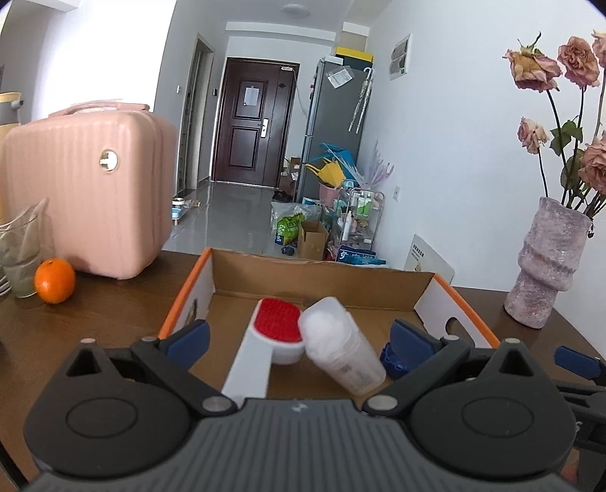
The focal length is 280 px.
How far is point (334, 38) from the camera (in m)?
3.34
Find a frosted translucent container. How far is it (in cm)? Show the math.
Pixel: (337, 347)
Opposite edges: (316, 365), (362, 334)
Size in the image = sqrt((362 - 316)^2 + (365 - 334)^2) = 55 px
True size ≈ 4.5 cm
Depth = focal length * true size / size in the image = 280 * 4.5 / 55 = 22.9 cm
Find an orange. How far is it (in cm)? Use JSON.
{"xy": [57, 274], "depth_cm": 25.9}
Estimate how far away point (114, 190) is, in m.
0.28
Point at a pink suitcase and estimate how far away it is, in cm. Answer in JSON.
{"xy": [104, 166], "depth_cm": 27.0}
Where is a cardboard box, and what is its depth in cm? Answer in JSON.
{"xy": [314, 250], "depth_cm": 217.6}
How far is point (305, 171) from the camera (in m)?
2.83
